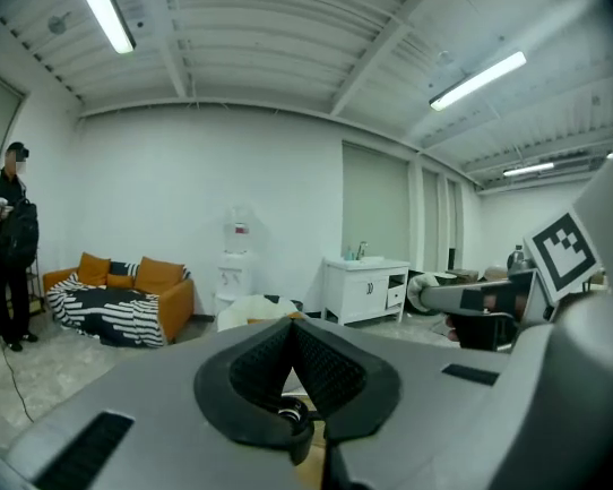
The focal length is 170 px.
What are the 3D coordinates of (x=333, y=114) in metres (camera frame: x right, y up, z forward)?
(0.378, 1.685, 1.877)

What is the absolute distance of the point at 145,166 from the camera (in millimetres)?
1364

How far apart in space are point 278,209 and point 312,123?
1.321 m

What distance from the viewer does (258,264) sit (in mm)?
1856

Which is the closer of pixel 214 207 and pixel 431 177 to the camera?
pixel 214 207

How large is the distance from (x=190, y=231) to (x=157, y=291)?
712mm

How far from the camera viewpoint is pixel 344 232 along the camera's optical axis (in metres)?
2.277

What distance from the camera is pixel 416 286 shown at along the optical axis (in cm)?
21.2

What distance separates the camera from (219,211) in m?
1.699

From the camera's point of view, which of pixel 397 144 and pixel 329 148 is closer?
pixel 329 148

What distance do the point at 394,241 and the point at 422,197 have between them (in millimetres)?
1024

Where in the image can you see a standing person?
(2, 190)

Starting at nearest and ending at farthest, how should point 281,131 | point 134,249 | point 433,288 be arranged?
1. point 433,288
2. point 134,249
3. point 281,131

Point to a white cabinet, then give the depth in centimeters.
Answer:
(363,289), 176.2 centimeters

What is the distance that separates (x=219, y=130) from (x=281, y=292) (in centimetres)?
208.7

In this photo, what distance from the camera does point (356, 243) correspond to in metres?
2.356

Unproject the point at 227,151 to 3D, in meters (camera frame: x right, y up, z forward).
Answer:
(-0.902, 1.092, 1.689)

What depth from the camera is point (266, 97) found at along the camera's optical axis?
159.9cm

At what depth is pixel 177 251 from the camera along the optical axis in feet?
5.100

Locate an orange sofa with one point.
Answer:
(121, 298)
